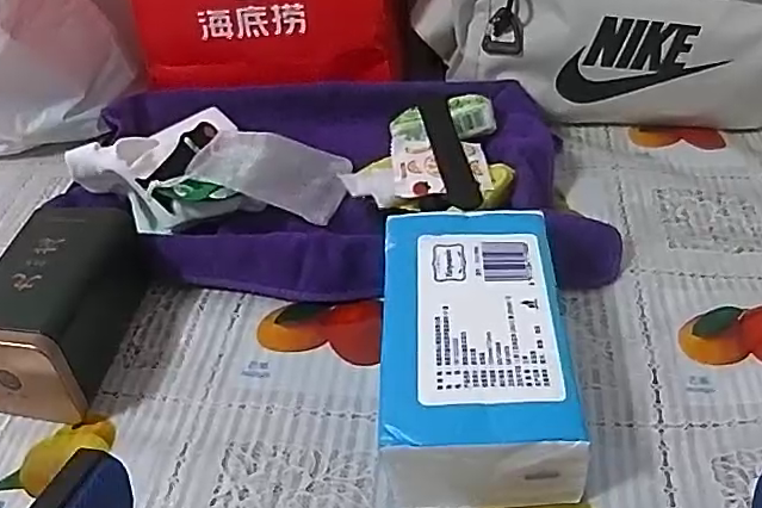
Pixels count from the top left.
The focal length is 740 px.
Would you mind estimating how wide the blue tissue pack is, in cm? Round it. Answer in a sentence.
Width-wise, the blue tissue pack comes in at 9 centimetres.

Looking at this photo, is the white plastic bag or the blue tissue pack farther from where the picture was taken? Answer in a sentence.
As for the white plastic bag and the blue tissue pack, the farther away is the white plastic bag.

